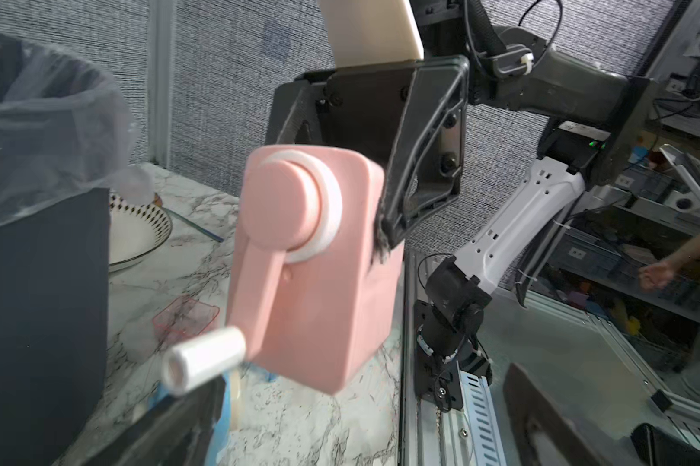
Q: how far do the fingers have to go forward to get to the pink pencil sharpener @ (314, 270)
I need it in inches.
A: approximately 0.5 in
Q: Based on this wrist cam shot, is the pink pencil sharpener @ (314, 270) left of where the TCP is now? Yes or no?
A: yes
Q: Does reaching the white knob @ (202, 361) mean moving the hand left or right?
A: left
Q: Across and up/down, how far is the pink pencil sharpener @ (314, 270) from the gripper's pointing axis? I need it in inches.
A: left 0.5 in and up 1.2 in
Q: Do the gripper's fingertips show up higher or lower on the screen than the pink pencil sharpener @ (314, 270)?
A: lower
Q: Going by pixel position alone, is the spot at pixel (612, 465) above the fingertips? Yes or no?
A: no
